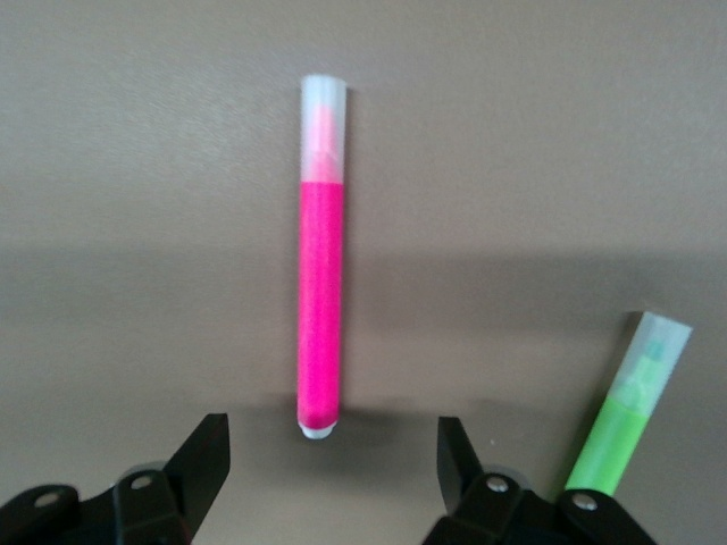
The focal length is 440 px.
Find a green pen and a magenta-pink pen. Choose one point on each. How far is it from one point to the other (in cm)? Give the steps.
Green pen: pixel (660, 340), depth ≈ 15.5 cm
Magenta-pink pen: pixel (324, 91), depth ≈ 14.8 cm
Gap in the image plane ≈ 14.7 cm
Depth gap = 15.5 - 14.8 = 0.7 cm
Total distance = √(gap in the image plane² + depth gap²) = √(14.7² + 0.7²) = 14.7 cm
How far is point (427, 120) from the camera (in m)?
0.16
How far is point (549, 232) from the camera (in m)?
0.16
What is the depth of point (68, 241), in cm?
17.5
